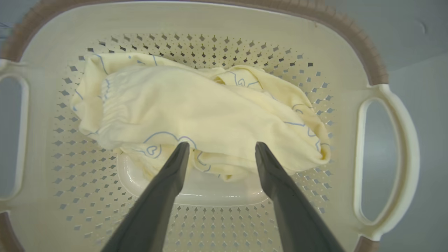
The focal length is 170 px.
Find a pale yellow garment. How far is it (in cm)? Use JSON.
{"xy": [151, 103], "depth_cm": 15.0}
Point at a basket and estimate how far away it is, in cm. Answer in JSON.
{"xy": [288, 37], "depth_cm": 14.7}
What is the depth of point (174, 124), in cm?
15.1
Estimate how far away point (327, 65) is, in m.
0.150
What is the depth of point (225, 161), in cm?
16.9
